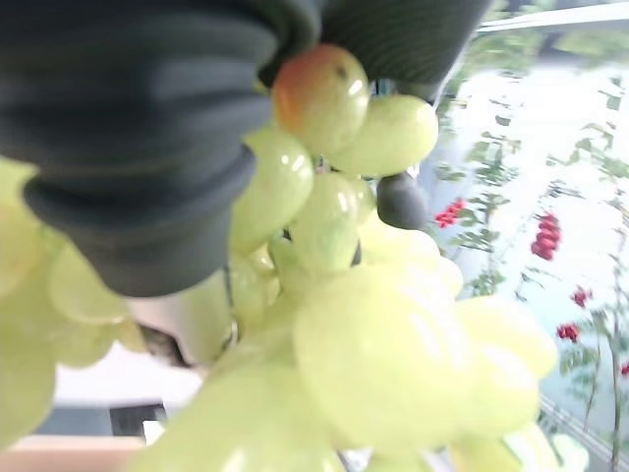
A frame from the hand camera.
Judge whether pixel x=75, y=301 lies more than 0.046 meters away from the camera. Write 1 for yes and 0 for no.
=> 1
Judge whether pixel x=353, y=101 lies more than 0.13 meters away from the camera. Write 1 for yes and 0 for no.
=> 0
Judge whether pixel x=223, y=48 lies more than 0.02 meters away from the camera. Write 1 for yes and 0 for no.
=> 1
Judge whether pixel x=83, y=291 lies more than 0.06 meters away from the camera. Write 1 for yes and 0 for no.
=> 1
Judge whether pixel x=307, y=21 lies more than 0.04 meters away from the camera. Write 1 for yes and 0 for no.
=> 1
